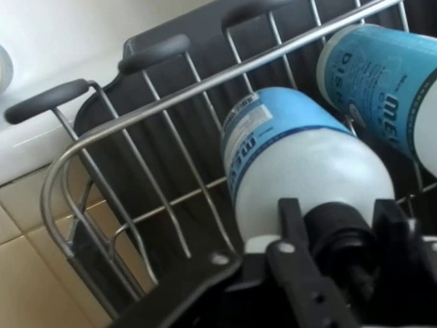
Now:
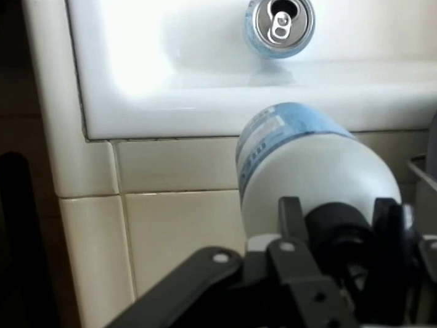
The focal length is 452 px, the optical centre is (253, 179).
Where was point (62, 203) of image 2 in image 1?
out of view
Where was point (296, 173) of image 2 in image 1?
moved
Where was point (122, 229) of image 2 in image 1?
out of view
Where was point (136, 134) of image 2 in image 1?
out of view
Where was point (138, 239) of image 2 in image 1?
out of view
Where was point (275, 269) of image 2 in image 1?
on the gripper
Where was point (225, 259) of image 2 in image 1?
on the gripper
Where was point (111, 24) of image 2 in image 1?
out of view
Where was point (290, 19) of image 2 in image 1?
out of view
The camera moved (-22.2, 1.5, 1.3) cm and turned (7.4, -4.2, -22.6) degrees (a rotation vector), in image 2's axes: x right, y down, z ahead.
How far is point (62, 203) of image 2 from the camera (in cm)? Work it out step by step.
In image 1: out of view, so can't triangulate
Depth by eye ≈ 37.0 cm
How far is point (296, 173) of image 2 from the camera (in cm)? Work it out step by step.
In image 1: it moved, so can't triangulate
Depth by eye ≈ 17.7 cm
